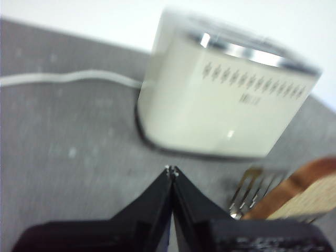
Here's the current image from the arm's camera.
How far is it, along the gripper's heading, from the fingertips to the toaster @ (221, 105) (centimetres)? Approximately 20.3 cm
Would moving the gripper 50 cm in its pointing direction leave it still before the rack @ (251, 190)? True or false? False
The bread @ (307, 192): how do the jaws need to move on all three axes to get there (centimetres)? Right: 12.8 cm, down: 6.6 cm and forward: 7.5 cm
what in-plane offset gets the end effector aligned with the rack @ (251, 190) in the wrist cam view
[centimetres] Right: 12.5 cm and down: 15.4 cm
For alignment with the toaster @ (221, 105), would you move the gripper left or right? Right
